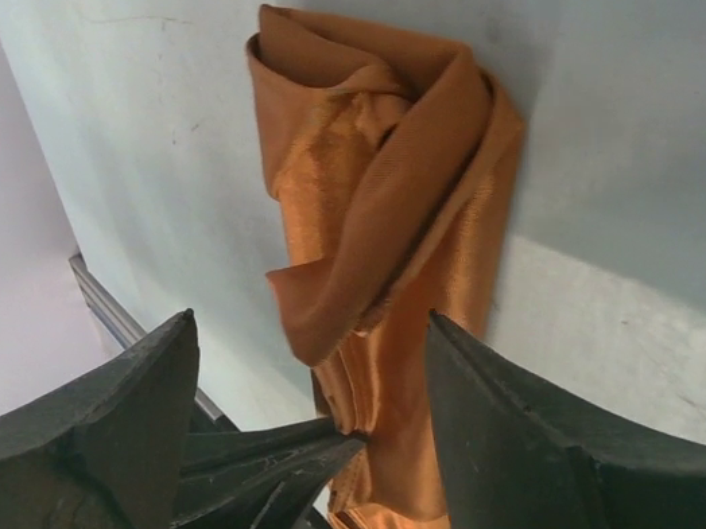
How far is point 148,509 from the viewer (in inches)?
3.96

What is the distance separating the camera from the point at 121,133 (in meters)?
0.367

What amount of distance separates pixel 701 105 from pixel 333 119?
0.279ft

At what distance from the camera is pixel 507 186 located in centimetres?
15.0

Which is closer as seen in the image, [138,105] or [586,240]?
[586,240]

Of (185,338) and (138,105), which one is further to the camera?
(138,105)

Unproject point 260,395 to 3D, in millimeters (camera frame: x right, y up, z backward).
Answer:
(-61, -85, -378)

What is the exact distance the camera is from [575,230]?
0.145 meters

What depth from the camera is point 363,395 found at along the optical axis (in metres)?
0.234

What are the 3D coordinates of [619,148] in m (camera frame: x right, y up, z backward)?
(0.057, 0.025, -0.127)

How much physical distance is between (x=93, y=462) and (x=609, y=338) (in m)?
0.125

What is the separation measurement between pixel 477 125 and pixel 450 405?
0.065 metres

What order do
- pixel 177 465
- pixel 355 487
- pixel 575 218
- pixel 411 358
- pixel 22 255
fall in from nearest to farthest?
pixel 177 465
pixel 575 218
pixel 411 358
pixel 355 487
pixel 22 255

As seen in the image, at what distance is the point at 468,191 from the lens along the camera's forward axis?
0.146 m

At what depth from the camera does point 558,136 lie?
0.448 feet

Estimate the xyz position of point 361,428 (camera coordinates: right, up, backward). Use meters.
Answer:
(0.003, -0.070, -0.250)

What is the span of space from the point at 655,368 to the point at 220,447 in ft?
0.575

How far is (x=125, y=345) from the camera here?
2.132ft

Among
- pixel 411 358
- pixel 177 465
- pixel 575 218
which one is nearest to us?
pixel 177 465

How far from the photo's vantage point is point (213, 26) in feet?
0.748

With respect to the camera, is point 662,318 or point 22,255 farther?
point 22,255

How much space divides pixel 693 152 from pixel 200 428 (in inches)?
18.45

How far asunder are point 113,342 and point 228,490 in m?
0.566
